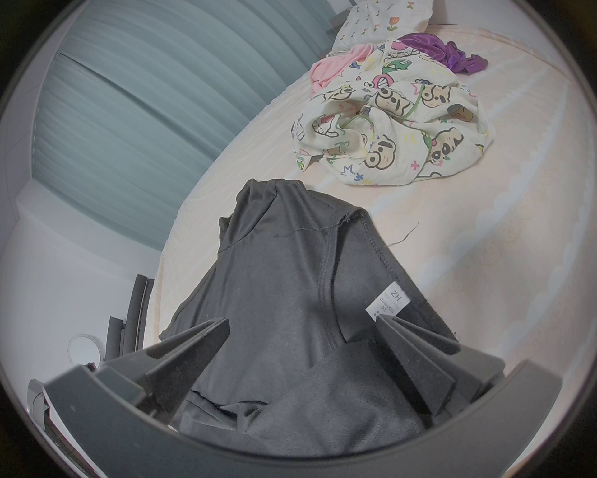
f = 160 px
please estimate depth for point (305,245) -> 6.5in.
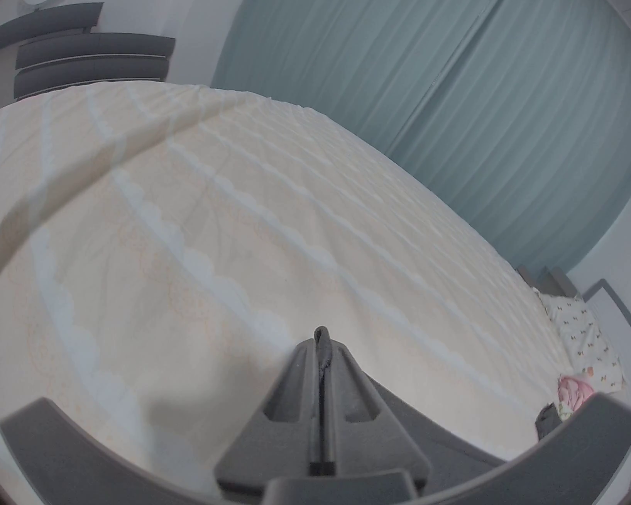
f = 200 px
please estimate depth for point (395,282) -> 7.8in.
